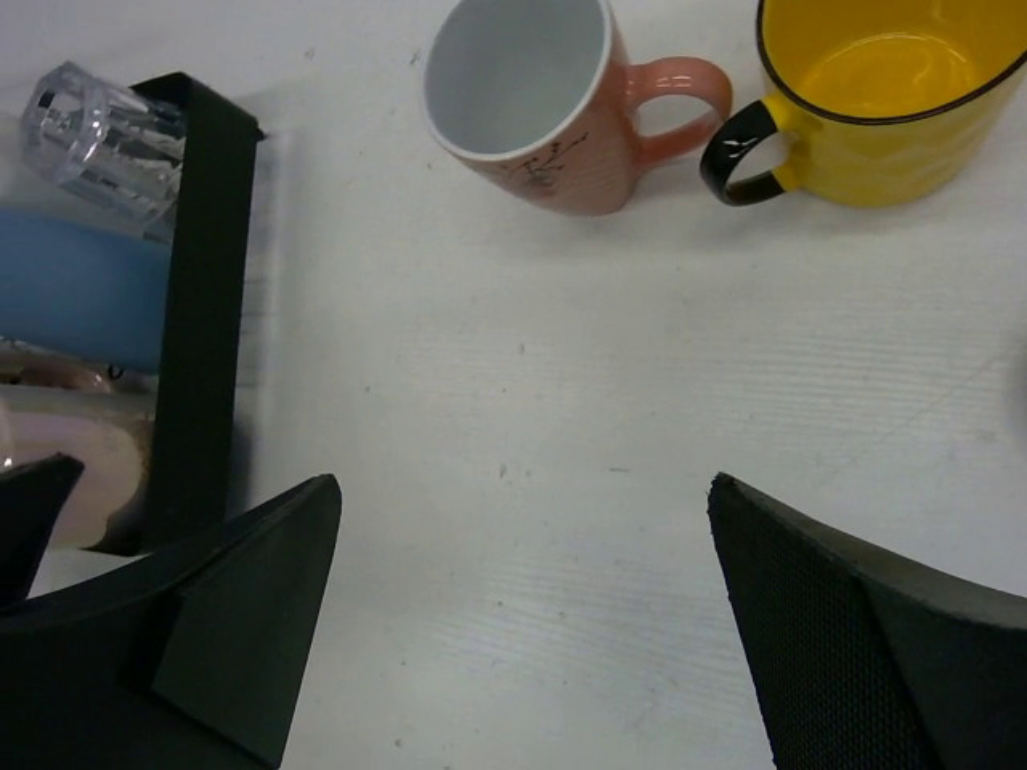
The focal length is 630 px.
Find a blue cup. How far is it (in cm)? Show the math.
Location: (73, 289)
Edges: (63, 351), (93, 226)
Span in pixels = sqrt((93 - 63)^2 + (351 - 226)^2) = 129 px
True span ≈ 7.2 cm
Distance = focal length * true span / span in pixels = 630 * 7.2 / 129 = 35.2 cm
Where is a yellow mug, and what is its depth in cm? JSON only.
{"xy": [883, 87], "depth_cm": 26.9}
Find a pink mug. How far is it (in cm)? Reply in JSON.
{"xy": [538, 97], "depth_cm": 26.3}
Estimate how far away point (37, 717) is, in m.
0.060
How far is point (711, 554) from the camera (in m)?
0.284
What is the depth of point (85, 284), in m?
0.335
